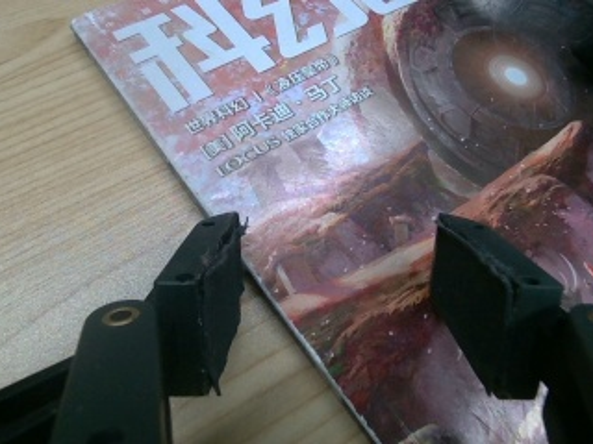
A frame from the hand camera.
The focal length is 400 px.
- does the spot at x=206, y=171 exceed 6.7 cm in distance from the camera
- Yes
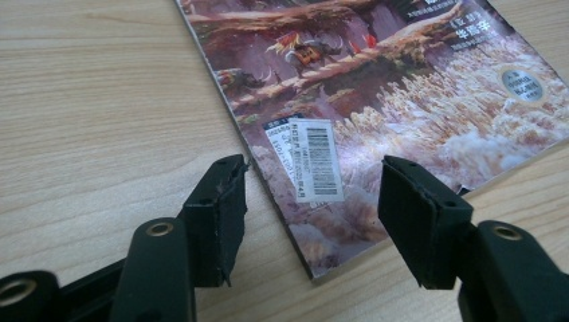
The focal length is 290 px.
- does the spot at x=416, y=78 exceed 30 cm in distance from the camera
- No
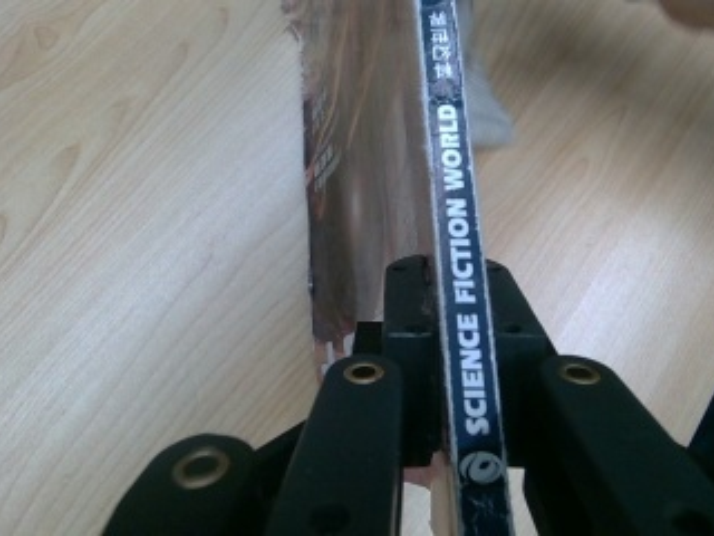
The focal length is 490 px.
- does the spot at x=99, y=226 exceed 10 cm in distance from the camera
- Yes
